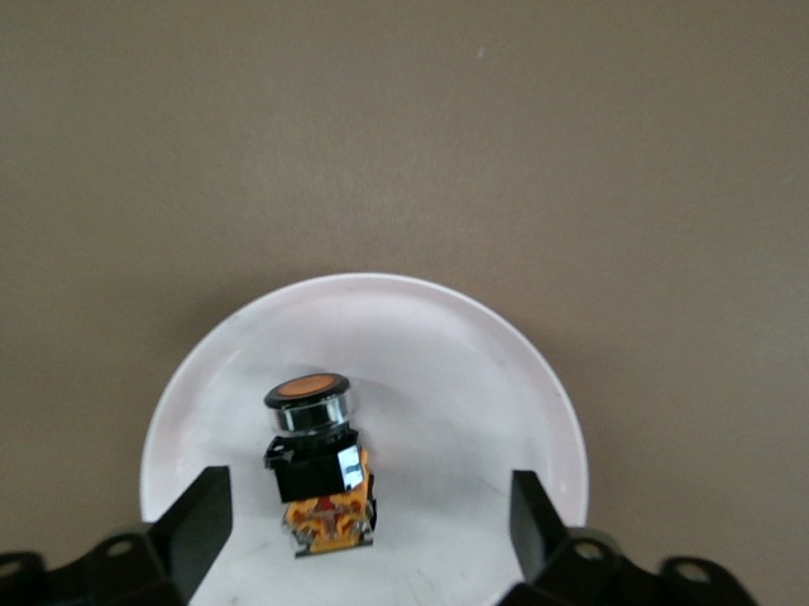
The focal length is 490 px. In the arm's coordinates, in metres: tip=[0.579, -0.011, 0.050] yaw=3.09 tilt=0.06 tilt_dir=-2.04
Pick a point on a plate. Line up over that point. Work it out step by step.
Plate: at (462, 404)
Spot straight below the gripper: (379, 434)
Error right in the picture ≈ 0.036 m
Error up in the picture ≈ 0.013 m
Picture right, in the arm's axes = (cos(yaw), sin(yaw)) = (cos(3.09), sin(3.09)) = (-0.999, 0.052)
Picture up, in the arm's axes = (-sin(yaw), cos(yaw)) = (-0.052, -0.999)
Move = error right × picture right + error up × picture up = 0.036 × (-0.999, 0.052) + 0.013 × (-0.052, -0.999) = (-0.037, -0.011) m
Goal = tip + move = (0.579, -0.011) + (-0.037, -0.011) = (0.542, -0.022) m
Distance to move = √((-0.037)² + (-0.011)²) = 0.039 m
Lined up before moving (within 0.02 m)? 0.039 ≥ 0.02, so no
